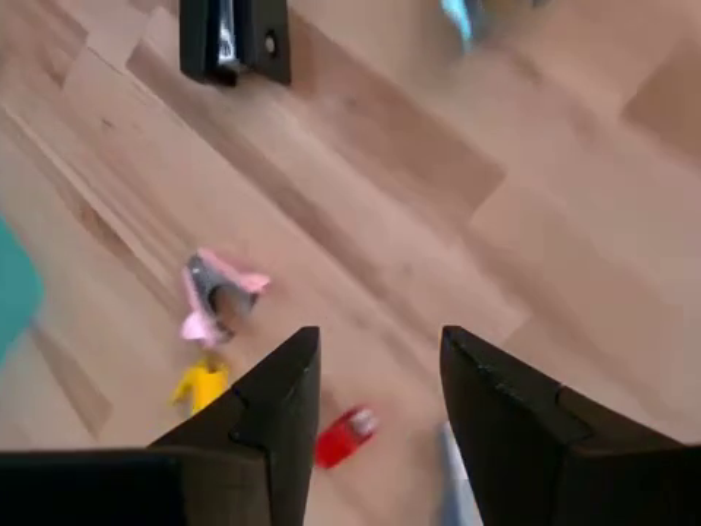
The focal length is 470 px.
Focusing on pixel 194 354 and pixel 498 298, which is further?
pixel 194 354

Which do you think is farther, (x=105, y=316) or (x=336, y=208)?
(x=105, y=316)

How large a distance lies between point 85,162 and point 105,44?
7.8 cm

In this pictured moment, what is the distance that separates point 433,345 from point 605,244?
0.293 ft

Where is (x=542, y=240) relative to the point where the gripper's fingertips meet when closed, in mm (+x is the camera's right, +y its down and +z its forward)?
(77, -29, 104)

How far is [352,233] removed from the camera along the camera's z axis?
24.6 cm

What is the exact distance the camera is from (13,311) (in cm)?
33.2

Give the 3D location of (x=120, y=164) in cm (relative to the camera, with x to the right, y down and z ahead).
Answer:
(-15.0, -6.4, 30.3)

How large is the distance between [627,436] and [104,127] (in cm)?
33.5

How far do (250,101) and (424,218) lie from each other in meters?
0.120

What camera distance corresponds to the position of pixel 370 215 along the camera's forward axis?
24.2cm

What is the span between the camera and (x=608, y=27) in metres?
0.200

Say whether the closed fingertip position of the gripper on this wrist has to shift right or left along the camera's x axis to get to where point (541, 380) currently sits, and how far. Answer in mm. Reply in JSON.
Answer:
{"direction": "right", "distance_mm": 22}

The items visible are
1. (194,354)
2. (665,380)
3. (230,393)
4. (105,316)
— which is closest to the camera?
(230,393)

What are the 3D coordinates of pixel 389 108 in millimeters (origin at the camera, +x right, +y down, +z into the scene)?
(19, -77, 236)

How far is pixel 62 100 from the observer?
0.320 meters

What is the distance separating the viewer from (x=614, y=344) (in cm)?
20.4

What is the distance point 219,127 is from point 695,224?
239 millimetres

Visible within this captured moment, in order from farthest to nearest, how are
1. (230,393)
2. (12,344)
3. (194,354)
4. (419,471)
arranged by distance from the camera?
(12,344) → (194,354) → (419,471) → (230,393)

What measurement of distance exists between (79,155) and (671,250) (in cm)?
34.5

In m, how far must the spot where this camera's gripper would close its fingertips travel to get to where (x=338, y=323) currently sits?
0.143

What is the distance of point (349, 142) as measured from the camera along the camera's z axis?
9.62 inches

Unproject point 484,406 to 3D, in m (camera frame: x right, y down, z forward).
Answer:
(0.023, 0.025, 0.081)

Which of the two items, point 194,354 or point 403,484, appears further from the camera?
point 194,354

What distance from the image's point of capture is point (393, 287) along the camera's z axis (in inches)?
9.41

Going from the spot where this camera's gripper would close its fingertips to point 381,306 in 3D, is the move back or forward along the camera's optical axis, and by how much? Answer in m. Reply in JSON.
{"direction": "forward", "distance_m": 0.132}

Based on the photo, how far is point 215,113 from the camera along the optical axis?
0.899 feet
